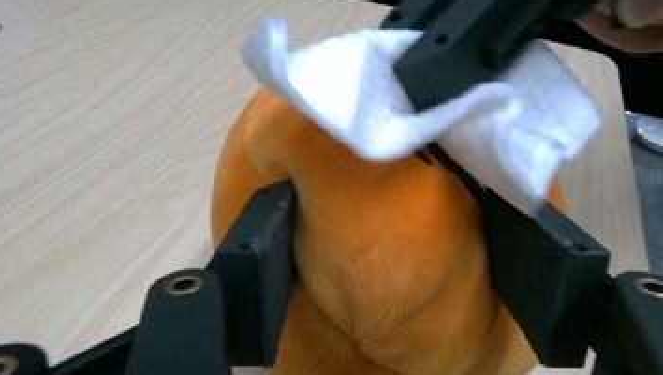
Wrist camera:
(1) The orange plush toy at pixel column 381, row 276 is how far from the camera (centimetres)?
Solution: I'd say 7.9 centimetres.
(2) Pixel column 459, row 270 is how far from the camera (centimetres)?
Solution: I'd say 8.3 centimetres.
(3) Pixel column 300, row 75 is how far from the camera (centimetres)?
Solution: I'd say 7.8 centimetres.
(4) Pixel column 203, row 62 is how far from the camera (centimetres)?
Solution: I'd say 32.7 centimetres.
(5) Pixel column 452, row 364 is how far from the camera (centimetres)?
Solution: I'd say 8.0 centimetres.
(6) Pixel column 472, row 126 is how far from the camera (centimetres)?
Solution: I'd say 8.7 centimetres.
